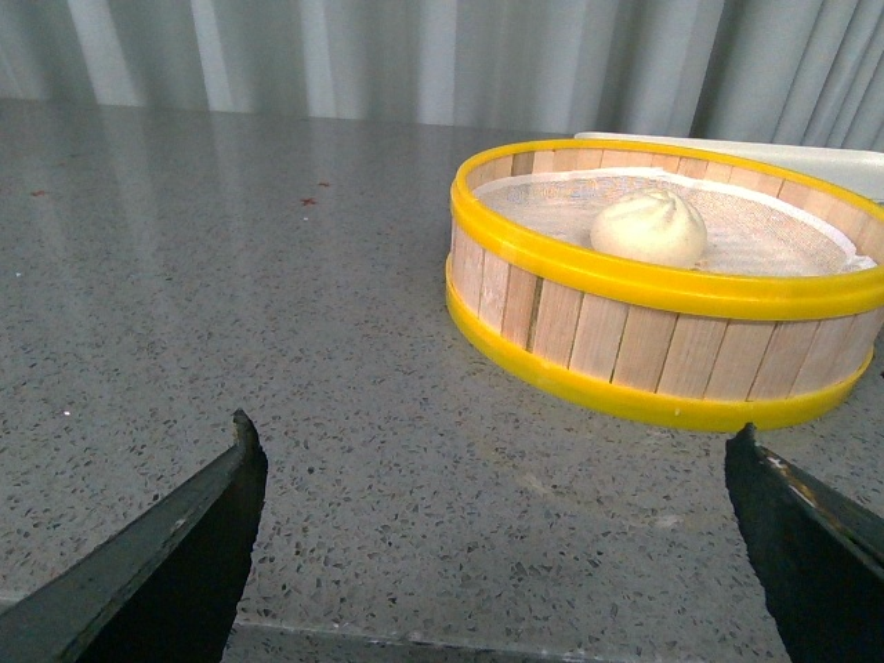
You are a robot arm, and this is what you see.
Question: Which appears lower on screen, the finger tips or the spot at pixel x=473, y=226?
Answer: the finger tips

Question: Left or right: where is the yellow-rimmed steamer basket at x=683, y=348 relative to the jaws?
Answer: right

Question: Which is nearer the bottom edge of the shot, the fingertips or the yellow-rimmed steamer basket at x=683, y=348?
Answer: the fingertips

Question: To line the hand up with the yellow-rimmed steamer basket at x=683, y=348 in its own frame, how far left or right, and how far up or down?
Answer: right 8.3 centimetres, then down 3.8 centimetres

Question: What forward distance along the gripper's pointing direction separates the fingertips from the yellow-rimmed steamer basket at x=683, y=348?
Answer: about 10.1 centimetres

